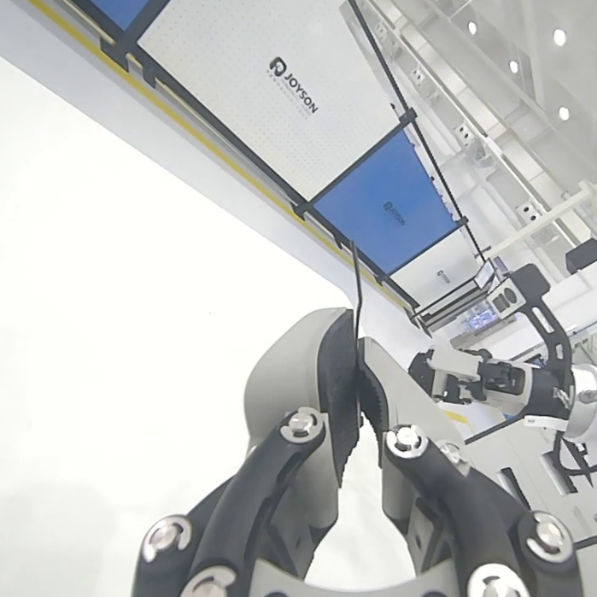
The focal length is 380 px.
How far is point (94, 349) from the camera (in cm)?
27.5
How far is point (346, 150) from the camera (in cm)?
236.1
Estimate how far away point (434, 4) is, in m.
5.443
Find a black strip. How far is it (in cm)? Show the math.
Position in the image: (408, 117)
Edges: (313, 204), (414, 112)
Size in pixels = sqrt((414 - 313)^2 + (204 - 112)^2) = 137 px
True size ≈ 84.1 cm
Depth = focal length * true size / size in pixels = 380 * 84.1 / 137 = 233.3 cm
